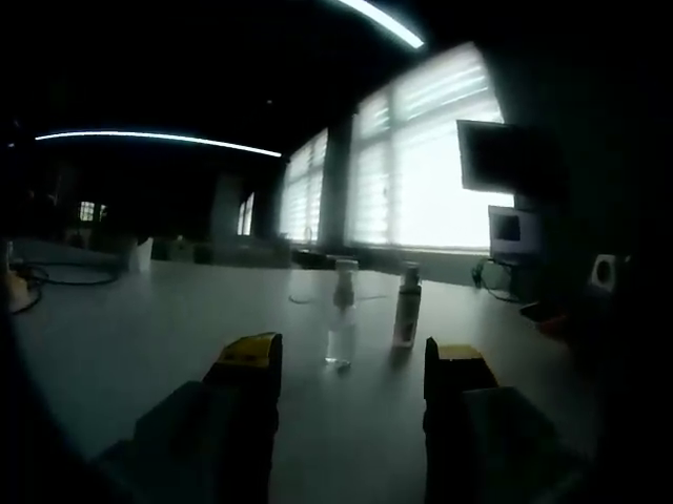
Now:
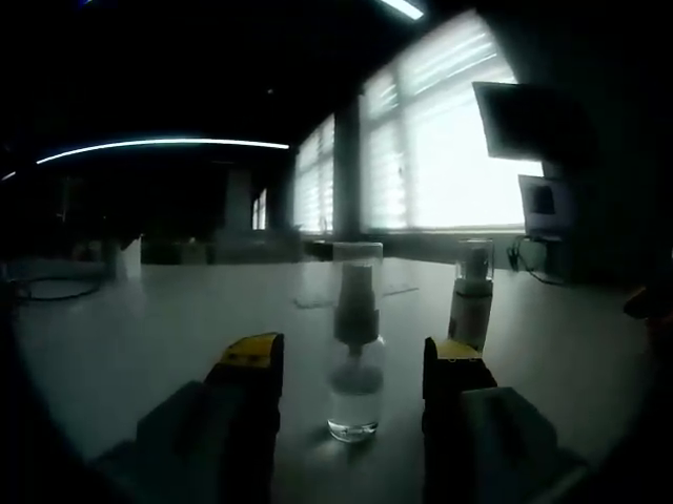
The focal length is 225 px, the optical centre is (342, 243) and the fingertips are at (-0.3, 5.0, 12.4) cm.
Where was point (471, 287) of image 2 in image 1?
[408, 290]
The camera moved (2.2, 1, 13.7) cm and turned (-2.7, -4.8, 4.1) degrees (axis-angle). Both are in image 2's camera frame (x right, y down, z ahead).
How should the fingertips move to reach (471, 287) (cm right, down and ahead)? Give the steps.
In image 1: (408, 290)
Lens distortion: too large to triangulate
Depth by eye ≈ 14.0 cm
Right of the camera ≈ 9.2 cm
Down from the camera ≈ 3.2 cm
From the fingertips = (right, down, depth) - fingertips = (9.2, 3.2, 14.0) - (-0.3, 5.0, 12.4) = (9.5, -1.8, 1.6) cm
Between the fingers? no
